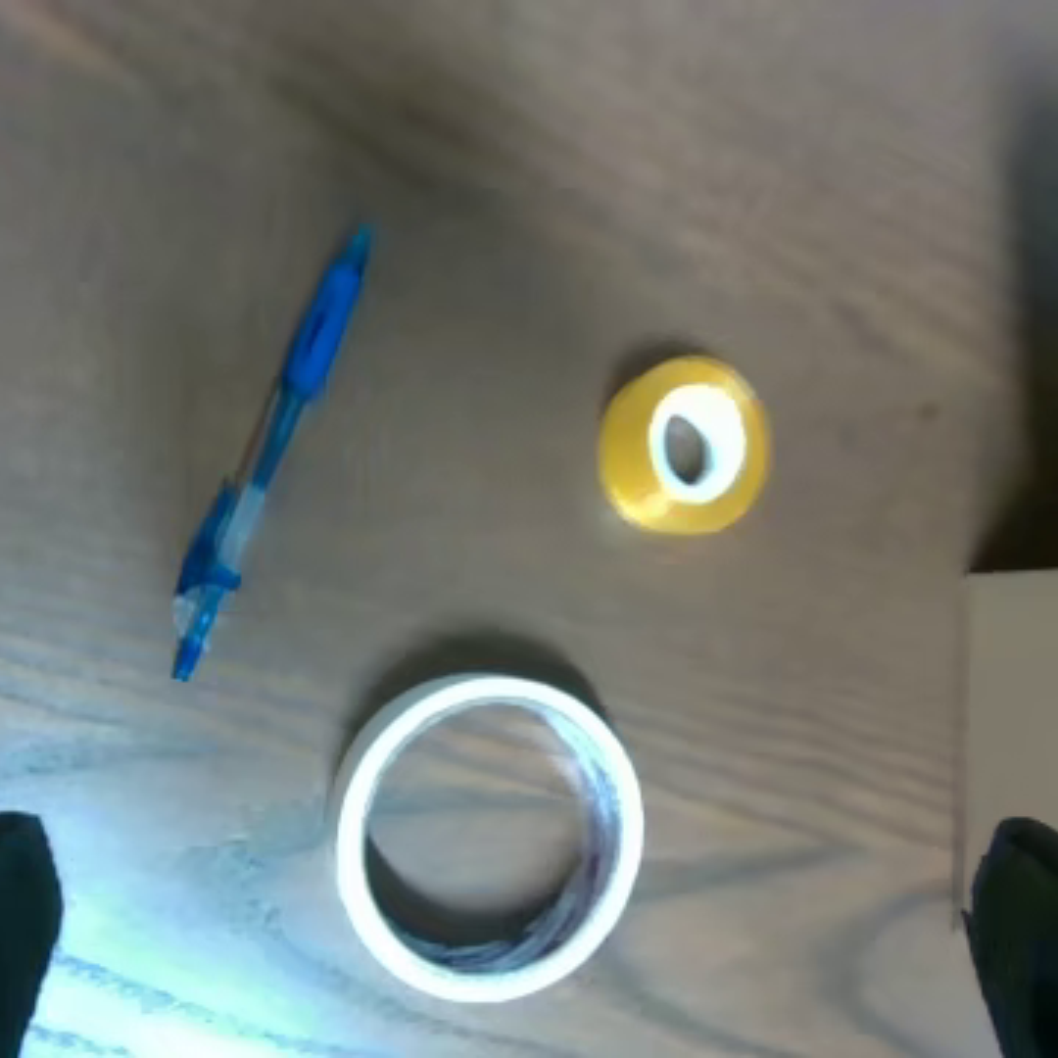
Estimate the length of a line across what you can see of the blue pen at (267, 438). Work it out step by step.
Real size ≈ 13.7 cm
Endpoints: (173, 661), (355, 234)
Size in the image = √((355 - 173)² + (661 - 234)²) = 464 px
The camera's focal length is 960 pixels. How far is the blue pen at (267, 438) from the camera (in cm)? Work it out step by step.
Depth = focal length · real size / size in the image = 960 · 13.7 / 464 = 28.3 cm
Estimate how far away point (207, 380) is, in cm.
27.9
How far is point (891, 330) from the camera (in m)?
0.359
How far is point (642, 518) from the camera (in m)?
0.311
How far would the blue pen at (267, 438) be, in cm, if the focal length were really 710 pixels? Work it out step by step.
Depth = focal length · real size / size in the image = 710 · 13.7 / 464 = 21.0 cm
